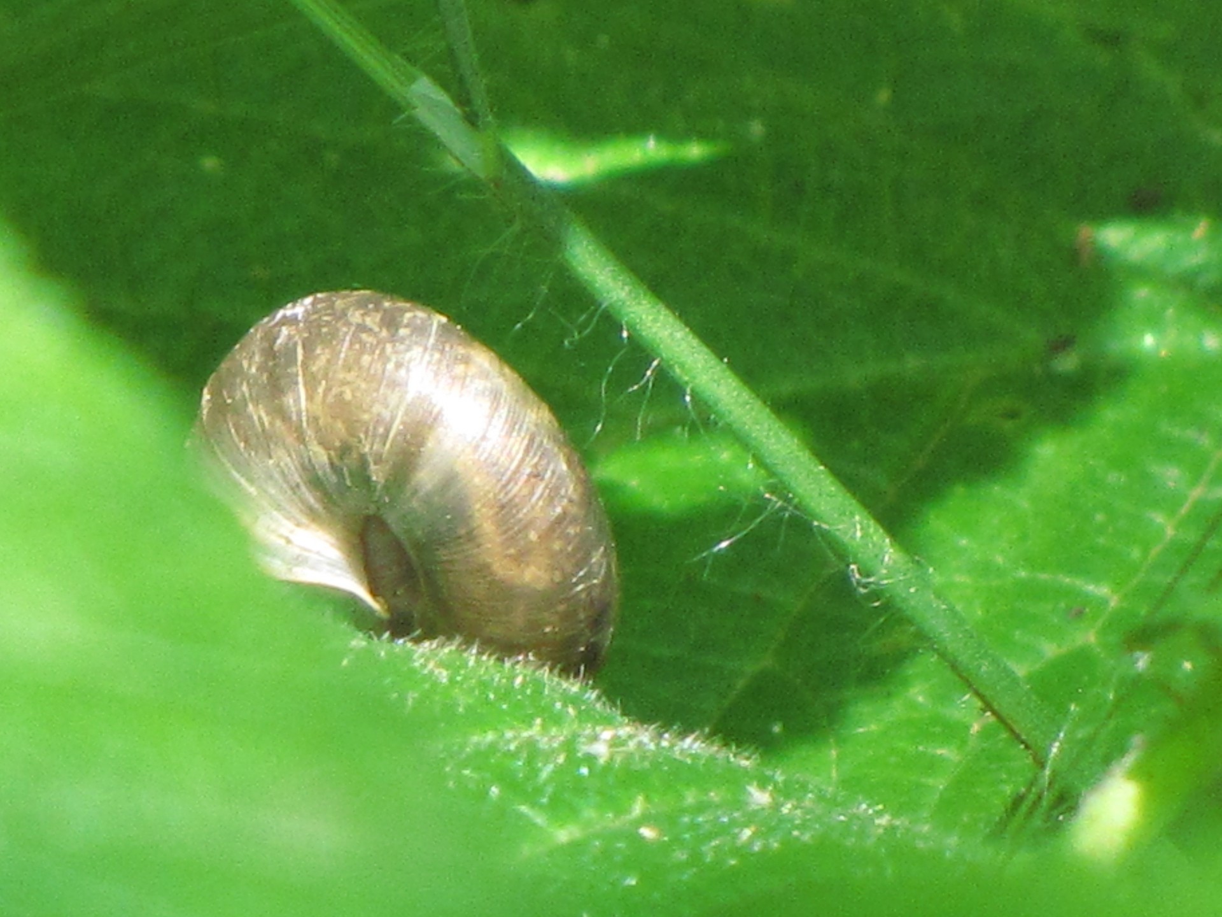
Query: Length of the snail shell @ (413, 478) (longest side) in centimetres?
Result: 1.3 cm
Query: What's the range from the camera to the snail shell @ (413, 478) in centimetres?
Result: 6.4 cm
